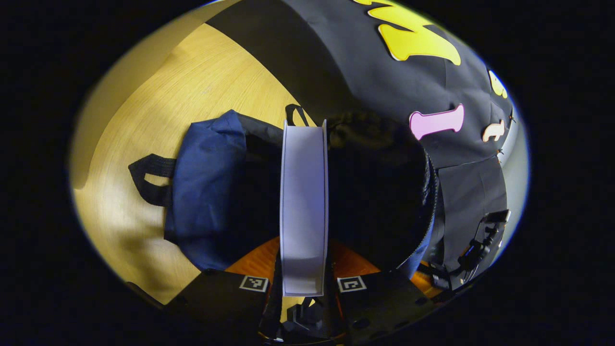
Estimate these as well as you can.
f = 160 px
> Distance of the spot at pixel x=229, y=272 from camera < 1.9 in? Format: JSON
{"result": false}
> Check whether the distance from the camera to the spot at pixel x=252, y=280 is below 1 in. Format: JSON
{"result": false}
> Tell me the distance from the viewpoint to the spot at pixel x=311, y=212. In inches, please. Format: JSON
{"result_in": 4.6}
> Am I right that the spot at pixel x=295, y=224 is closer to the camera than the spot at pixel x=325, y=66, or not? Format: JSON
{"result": true}
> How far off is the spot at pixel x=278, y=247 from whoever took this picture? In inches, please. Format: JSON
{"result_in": 4.8}
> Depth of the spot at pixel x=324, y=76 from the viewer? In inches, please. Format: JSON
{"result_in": 13.0}
